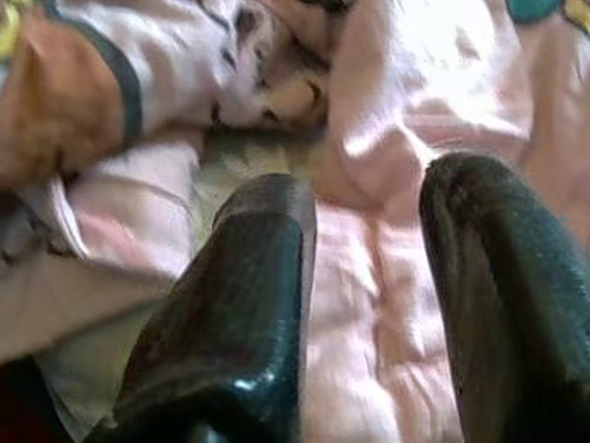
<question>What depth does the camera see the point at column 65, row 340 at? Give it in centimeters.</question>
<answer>33.0 cm</answer>
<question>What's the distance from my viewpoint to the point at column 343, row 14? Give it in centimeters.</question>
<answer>38.2 cm</answer>
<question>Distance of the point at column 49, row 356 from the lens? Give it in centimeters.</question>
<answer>34.0 cm</answer>
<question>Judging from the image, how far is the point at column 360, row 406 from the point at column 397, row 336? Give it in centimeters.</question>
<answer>3.4 cm</answer>
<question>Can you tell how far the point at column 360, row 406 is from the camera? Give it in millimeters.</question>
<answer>242 mm</answer>
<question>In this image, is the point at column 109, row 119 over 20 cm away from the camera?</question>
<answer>Yes</answer>
